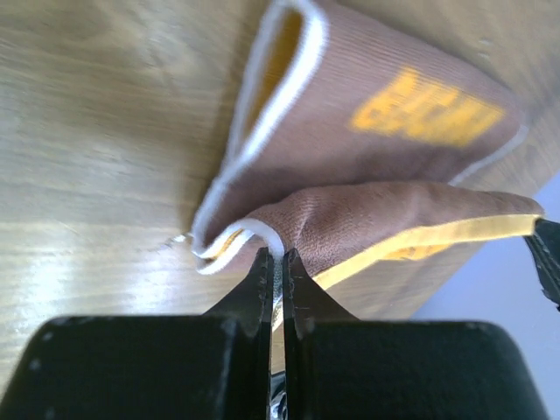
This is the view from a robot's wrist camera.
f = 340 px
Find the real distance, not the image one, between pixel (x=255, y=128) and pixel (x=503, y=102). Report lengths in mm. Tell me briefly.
Close to 225 mm.
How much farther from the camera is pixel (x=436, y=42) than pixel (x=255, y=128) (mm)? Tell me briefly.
Around 35 mm deeper.
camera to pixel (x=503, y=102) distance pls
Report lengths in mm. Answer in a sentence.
The depth is 271 mm.
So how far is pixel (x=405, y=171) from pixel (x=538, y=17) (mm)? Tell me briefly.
132 mm
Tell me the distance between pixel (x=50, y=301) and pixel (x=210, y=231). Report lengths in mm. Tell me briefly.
83 mm or so.
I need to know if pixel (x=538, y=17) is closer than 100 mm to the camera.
no
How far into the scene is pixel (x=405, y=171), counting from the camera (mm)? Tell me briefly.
About 260 mm.
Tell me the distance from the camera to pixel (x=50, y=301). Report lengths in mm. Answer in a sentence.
I'd say 163 mm.
